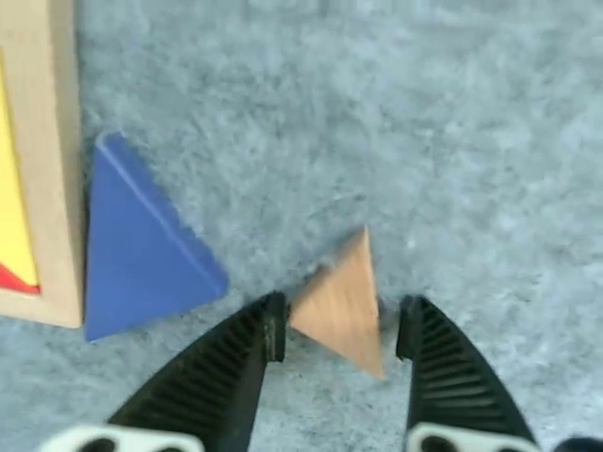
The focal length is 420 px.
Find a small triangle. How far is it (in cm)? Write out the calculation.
Position in the image: (335, 311)
Edge pixels: (291, 310), (376, 302)
Span in the image = √((376 − 291)² + (310 − 302)²) = 85 px
Physical span ≈ 2.3 cm
Depth = focal length × physical span ÷ span in the image = 420 × 2.3 ÷ 85 = 11.4 cm
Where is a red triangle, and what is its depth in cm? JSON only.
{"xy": [11, 282], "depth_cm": 11.0}
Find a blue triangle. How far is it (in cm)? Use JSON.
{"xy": [152, 270], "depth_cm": 10.7}
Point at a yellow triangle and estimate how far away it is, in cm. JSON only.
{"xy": [15, 247], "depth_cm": 10.3}
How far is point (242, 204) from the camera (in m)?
0.103
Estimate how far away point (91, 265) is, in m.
0.107
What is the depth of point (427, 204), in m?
0.101
